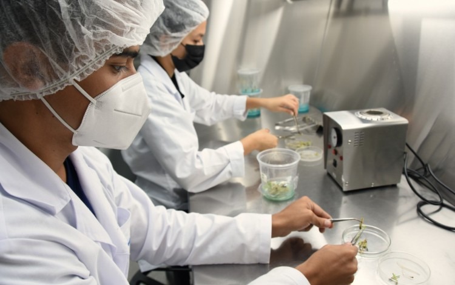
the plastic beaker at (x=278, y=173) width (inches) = 3.2
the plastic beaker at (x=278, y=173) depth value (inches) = 42.0
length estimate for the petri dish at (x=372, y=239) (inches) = 3.5
